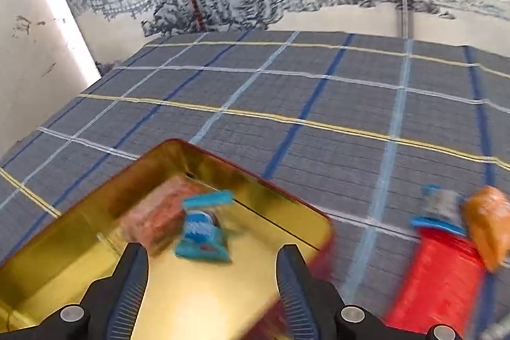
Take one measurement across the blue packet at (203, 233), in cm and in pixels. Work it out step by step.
Real span ≈ 5.1 cm
Edge pixels: (202, 259), (205, 194)
Span in pixels = √((205 − 202)² + (259 − 194)²) = 65 px
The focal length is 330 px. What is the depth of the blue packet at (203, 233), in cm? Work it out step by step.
Distance = focal length × real span ÷ span in pixels = 330 × 5.1 ÷ 65 = 25.9 cm
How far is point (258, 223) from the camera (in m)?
0.26
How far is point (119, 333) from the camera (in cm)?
7.9
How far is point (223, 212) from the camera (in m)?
0.28
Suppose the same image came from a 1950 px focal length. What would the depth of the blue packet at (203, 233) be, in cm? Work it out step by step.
Distance = focal length × real span ÷ span in pixels = 1950 × 5.1 ÷ 65 = 153.0 cm
